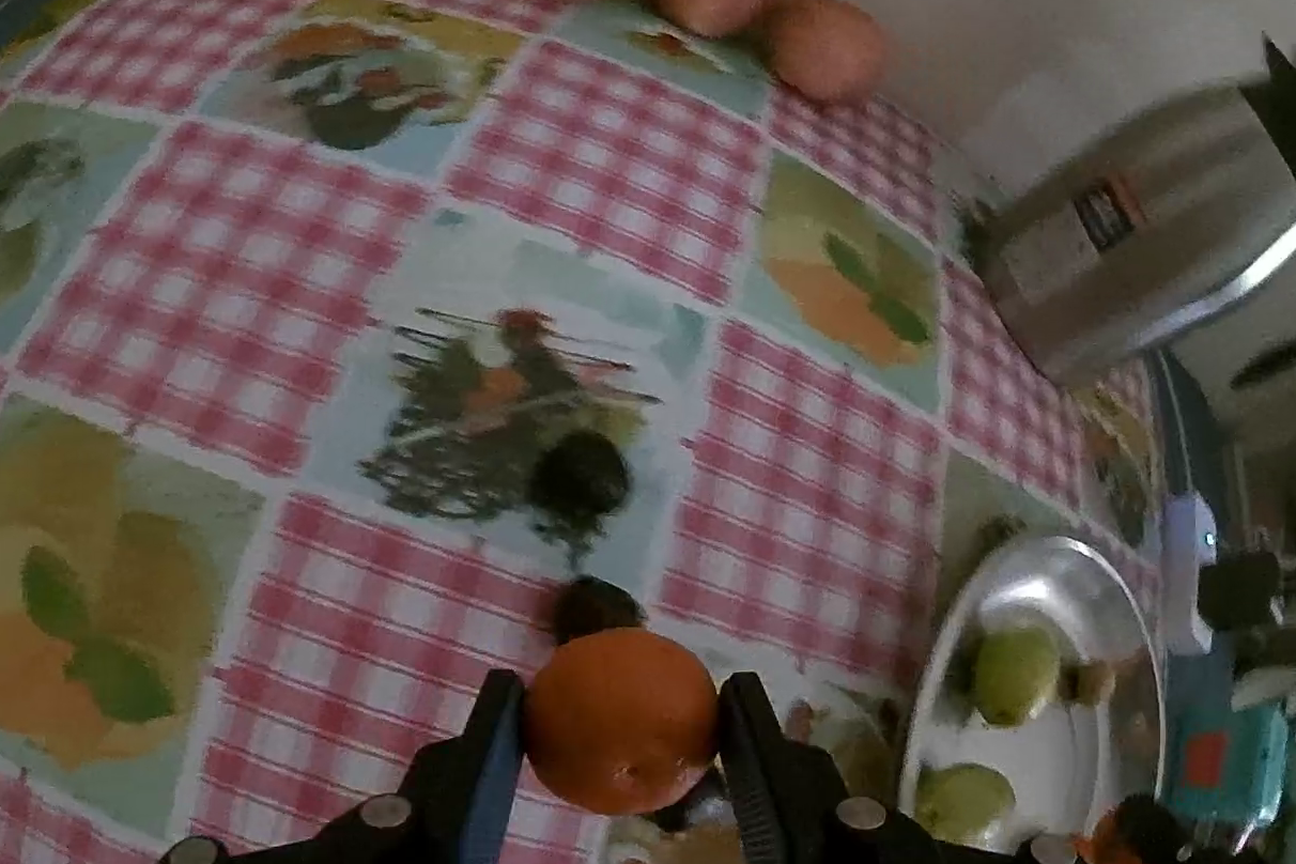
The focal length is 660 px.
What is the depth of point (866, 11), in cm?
29.9
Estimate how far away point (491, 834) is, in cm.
8.4
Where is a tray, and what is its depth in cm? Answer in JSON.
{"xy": [1126, 618], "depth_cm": 27.5}
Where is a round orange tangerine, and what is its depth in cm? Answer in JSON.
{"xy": [620, 720], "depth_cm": 10.3}
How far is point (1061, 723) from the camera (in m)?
0.276
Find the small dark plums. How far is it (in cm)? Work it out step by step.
Location: (591, 605)
Endpoints: (549, 616), (632, 597)
Size in the image = sqrt((632 - 549)^2 + (616 - 597)^2) = 85 px
Real size: about 2.5 cm
Distance from the camera = focal length * real size / size in the image = 660 * 2.5 / 85 = 19.4 cm
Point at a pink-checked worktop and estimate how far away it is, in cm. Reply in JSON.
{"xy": [197, 317], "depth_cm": 18.4}
